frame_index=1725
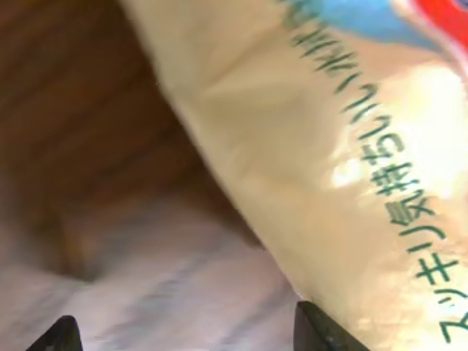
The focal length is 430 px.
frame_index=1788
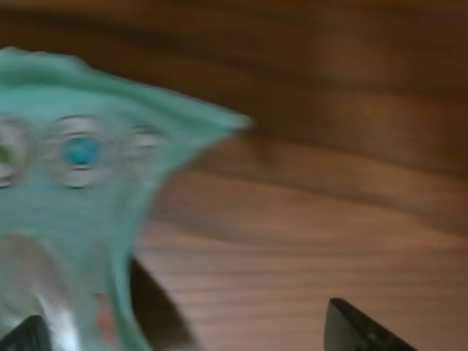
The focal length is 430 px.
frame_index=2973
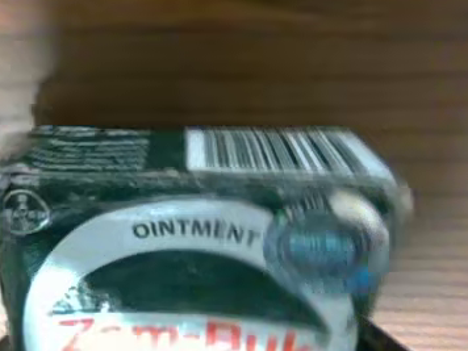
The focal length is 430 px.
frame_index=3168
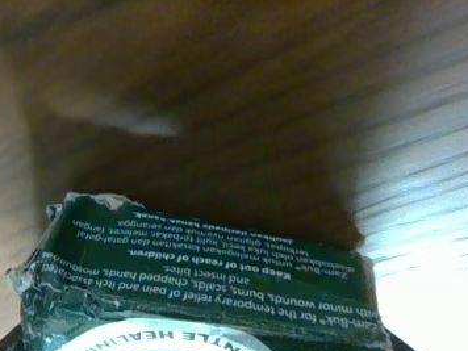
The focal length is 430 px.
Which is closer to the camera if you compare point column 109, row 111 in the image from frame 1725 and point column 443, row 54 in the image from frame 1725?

Point column 443, row 54 in the image from frame 1725.

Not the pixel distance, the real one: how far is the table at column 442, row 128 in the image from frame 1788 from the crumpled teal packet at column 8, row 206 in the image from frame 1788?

0.140 metres.

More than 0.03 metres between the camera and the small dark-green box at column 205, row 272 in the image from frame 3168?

Yes.

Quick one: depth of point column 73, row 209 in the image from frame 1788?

0.105 metres.

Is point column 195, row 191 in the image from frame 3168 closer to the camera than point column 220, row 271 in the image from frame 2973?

No.

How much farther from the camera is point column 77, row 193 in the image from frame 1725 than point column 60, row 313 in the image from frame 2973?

0.045 metres.

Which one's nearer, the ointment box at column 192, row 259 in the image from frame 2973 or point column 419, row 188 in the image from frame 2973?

The ointment box at column 192, row 259 in the image from frame 2973.

